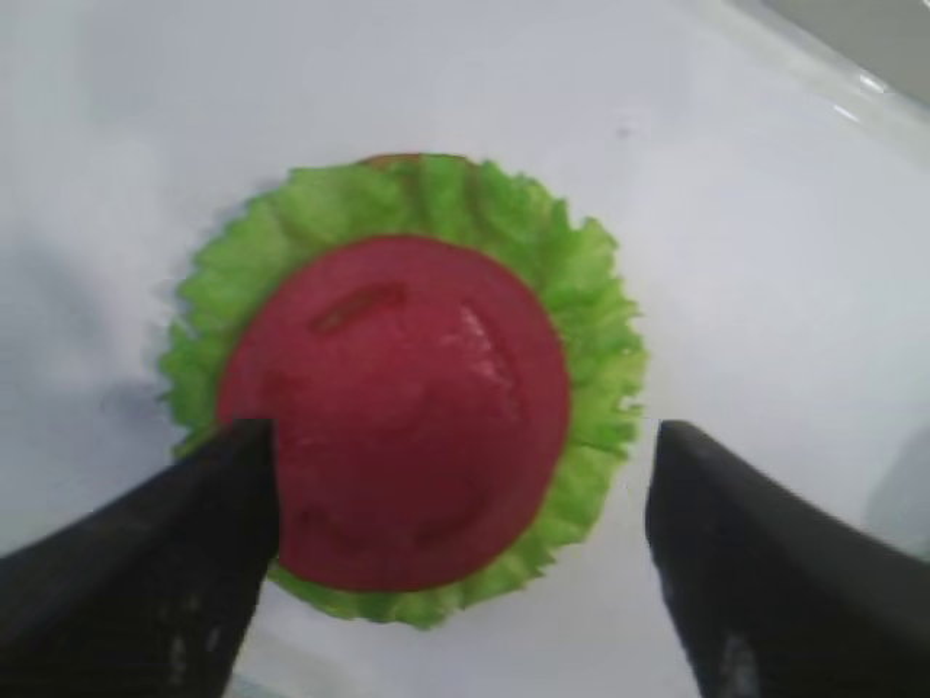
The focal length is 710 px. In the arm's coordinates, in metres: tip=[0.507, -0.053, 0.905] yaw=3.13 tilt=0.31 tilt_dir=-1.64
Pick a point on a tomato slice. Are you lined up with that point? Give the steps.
Tomato slice: at (395, 407)
Where the gripper would land: (463, 435)
Gap right in the picture ≈ -0.014 m
Gap up in the picture ≈ 0.006 m
Picture right, in the arm's axes = (cos(yaw), sin(yaw)) = (cos(3.13), sin(3.13)) = (-1.000, 0.012)
Picture up, in the arm's axes = (-sin(yaw), cos(yaw)) = (-0.012, -1.000)
Move = gap right · picture right + gap up · picture up = -0.014 · (-1.000, 0.012) + 0.006 · (-0.012, -1.000) = (0.014, -0.006) m
New position = tip + move = (0.507, -0.053) + (0.014, -0.006) = (0.521, -0.059) m
Length of the move = √(0.014² + (-0.006)²) = 0.015 m
Lined up (within 0.02 m)? 0.015 < 0.02, so yes
